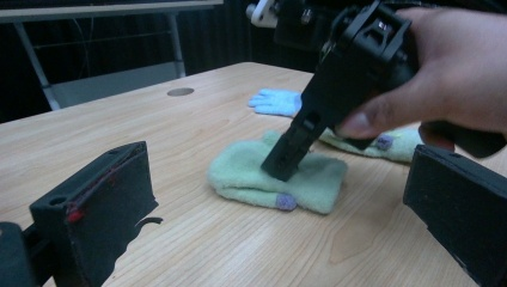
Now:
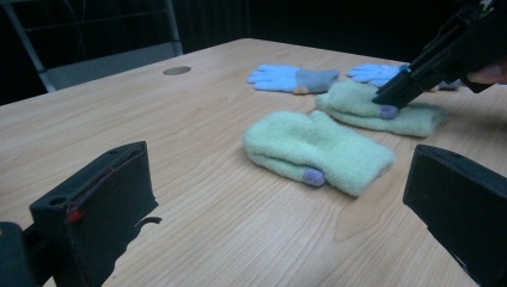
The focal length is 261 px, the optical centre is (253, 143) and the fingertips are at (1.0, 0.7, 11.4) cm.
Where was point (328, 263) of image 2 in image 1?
[323, 285]
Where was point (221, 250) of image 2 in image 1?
[221, 270]
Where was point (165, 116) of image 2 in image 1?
[168, 137]
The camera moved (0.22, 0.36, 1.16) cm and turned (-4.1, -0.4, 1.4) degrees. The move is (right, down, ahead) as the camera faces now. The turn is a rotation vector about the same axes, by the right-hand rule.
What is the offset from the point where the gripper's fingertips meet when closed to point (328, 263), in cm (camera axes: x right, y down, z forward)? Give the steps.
In image 1: (323, 285)
Lens distortion: small
With the camera's turn undone = (323, 285) rotated by (4.1, 0.4, -1.4) degrees = (326, 260)
Parallax in y = 260 - 263 = -3 px, too small to triangulate
Depth ≈ 14.6 cm
Right of the camera = (x - centre x) × depth / focal length = (328 - 253) × 14.6 / 261 = 4.2 cm
Down from the camera = (y - centre y) × depth / focal length = (263 - 143) × 14.6 / 261 = 6.7 cm
From the fingertips = (right, down, depth) - fingertips = (4.2, 6.7, 14.6) - (1.0, 0.7, 11.4) = (3.2, 6.0, 3.2) cm
Would closing now pinch that exact spot? no
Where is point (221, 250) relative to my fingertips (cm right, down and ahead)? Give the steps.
In image 1: (221, 270)
Lens distortion: small
With the camera's turn undone = (221, 270) rotated by (4.1, 0.4, -1.4) degrees = (227, 248)
Parallax in x = 227 - 221 = 6 px, too small to triangulate
Depth ≈ 15.7 cm
Right of the camera = (x - centre x) × depth / focal length = (221 - 253) × 15.7 / 261 = -1.9 cm
Down from the camera = (y - centre y) × depth / focal length = (250 - 143) × 15.7 / 261 = 6.4 cm
From the fingertips = (right, down, depth) - fingertips = (-1.9, 6.4, 15.7) - (1.0, 0.7, 11.4) = (-2.9, 5.7, 4.3) cm
Would closing now pinch that exact spot? no
